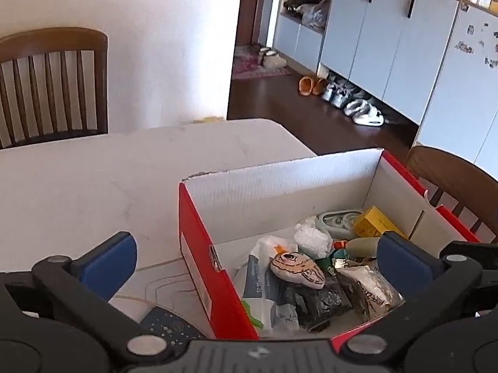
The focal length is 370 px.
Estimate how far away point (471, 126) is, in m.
1.781
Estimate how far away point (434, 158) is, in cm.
70.1
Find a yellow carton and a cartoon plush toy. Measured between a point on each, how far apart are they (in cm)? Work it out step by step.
Yellow carton: at (375, 220), depth: about 45.2 cm
Cartoon plush toy: at (297, 269), depth: about 35.0 cm
Offset in the image plane: about 11.2 cm
Depth offset = 45.2 - 35.0 = 10.2 cm
Straight-line distance = sqrt(offset in the image plane^2 + depth offset^2) = sqrt(11.2^2 + 10.2^2) = 15.1 cm
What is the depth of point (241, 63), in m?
2.973
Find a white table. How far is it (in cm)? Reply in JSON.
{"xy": [11, 193], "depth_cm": 44.9}
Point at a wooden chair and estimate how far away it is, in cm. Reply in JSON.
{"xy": [41, 87], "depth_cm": 105.1}
